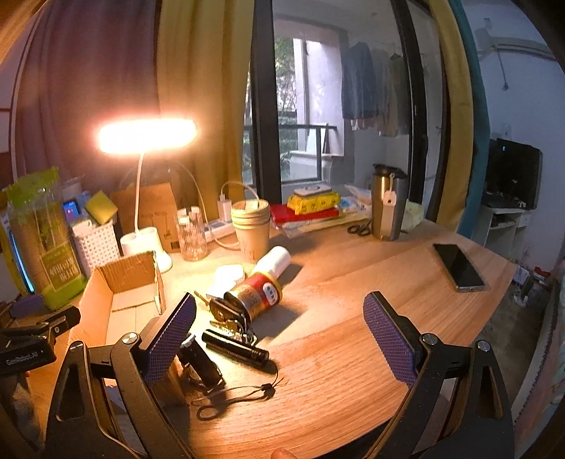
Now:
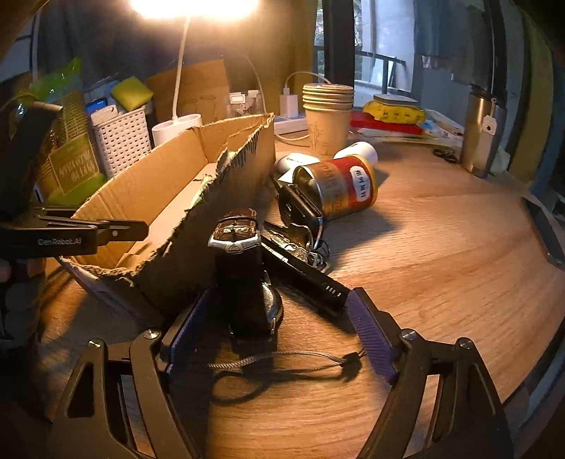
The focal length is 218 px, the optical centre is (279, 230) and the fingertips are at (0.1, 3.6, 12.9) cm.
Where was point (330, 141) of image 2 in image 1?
[255, 249]
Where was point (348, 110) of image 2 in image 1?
[266, 223]
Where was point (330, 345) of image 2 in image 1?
[259, 381]
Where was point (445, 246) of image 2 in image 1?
[341, 316]
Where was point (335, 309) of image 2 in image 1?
[260, 361]
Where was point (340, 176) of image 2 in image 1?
[256, 292]
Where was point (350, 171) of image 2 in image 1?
[262, 288]
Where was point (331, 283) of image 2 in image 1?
[255, 349]
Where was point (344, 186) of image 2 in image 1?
[259, 297]
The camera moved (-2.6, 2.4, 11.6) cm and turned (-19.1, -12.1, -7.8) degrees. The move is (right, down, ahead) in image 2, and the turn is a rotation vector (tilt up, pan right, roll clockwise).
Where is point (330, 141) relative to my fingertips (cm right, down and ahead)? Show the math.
In image 1: (255, 249)
Lens distortion: too large to triangulate
Depth by eye ≈ 28.1 cm
Right of the camera ≈ 7.2 cm
Down from the camera ≈ -12.6 cm
Offset = (right, down, depth) - fingertips = (7.2, -12.6, 28.1) - (0.1, 3.6, 12.9) = (7.1, -16.2, 15.2) cm
Between the fingers? no
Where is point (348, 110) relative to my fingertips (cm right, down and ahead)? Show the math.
In image 1: (266, 223)
Lens distortion: too large to triangulate
Depth by eye ≈ 25.1 cm
Right of the camera ≈ 9.3 cm
Down from the camera ≈ -16.3 cm
Offset = (right, down, depth) - fingertips = (9.3, -16.3, 25.1) - (0.1, 3.6, 12.9) = (9.2, -19.9, 12.2) cm
Between the fingers? no
